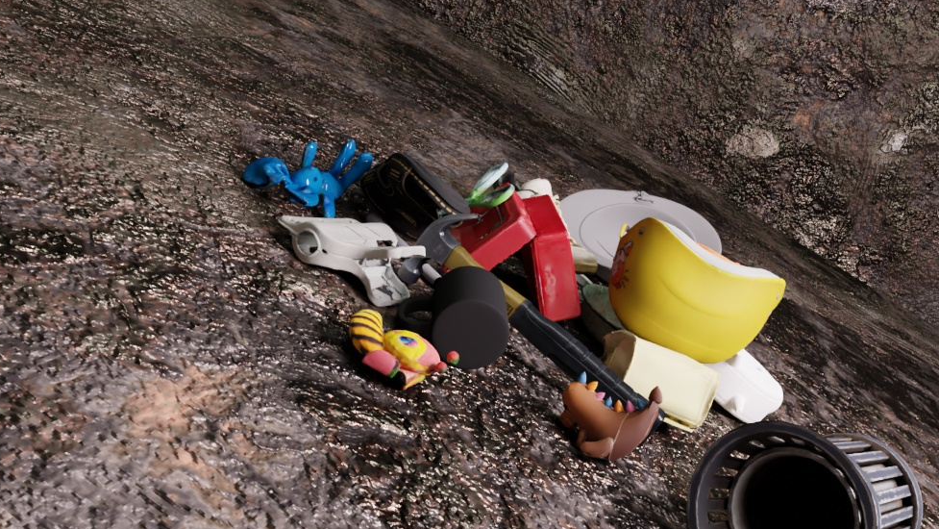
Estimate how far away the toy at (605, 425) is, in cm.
86.9
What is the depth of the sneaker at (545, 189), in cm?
131.2
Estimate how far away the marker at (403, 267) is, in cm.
106.6
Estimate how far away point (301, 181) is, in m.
1.01
